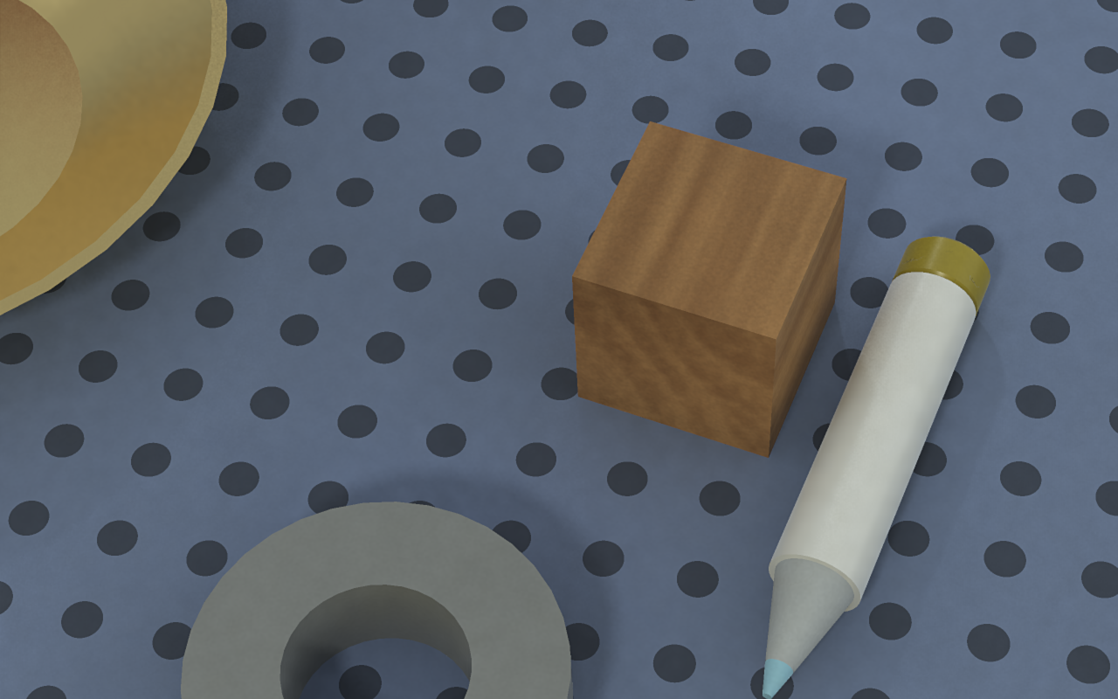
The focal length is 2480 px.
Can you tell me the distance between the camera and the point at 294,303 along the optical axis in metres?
0.481

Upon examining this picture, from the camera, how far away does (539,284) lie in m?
0.481

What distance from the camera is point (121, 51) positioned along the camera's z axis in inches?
19.97

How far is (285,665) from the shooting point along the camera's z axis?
41.8 centimetres

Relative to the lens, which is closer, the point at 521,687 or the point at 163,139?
the point at 521,687

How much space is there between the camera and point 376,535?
0.428 meters

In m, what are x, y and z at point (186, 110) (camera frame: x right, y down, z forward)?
(-0.072, -0.046, 0.481)

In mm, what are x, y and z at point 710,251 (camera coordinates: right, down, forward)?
(27, -17, 437)

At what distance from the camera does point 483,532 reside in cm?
42.7

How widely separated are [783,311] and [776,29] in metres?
0.107

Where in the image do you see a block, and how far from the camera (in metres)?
[707, 287], 0.432 metres

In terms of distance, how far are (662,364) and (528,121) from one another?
8.1cm

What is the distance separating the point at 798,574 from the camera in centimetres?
42.6

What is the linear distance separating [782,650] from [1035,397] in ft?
0.256

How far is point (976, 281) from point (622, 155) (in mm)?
80

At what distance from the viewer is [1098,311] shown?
473 mm

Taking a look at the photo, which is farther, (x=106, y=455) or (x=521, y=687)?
(x=106, y=455)

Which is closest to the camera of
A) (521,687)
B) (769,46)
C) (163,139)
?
(521,687)
